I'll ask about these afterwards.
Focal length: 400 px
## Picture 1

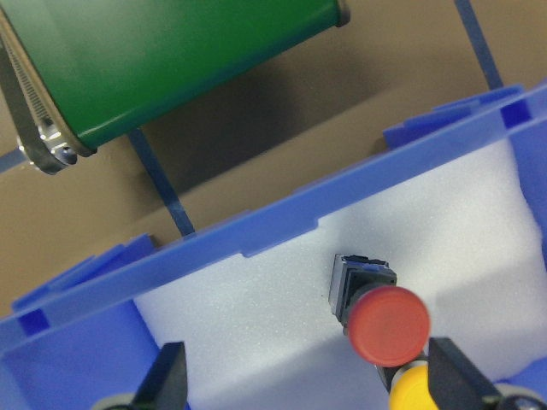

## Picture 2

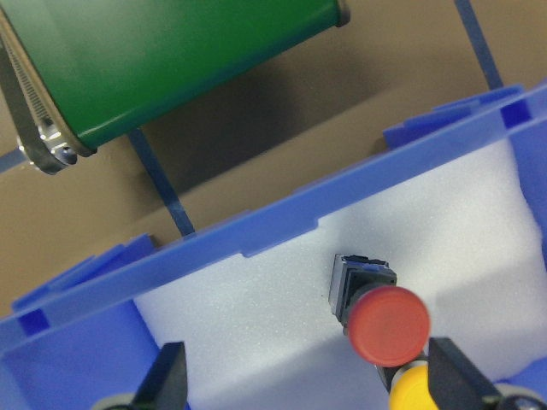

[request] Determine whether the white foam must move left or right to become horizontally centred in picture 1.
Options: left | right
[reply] left
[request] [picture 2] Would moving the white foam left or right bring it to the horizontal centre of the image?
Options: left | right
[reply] left
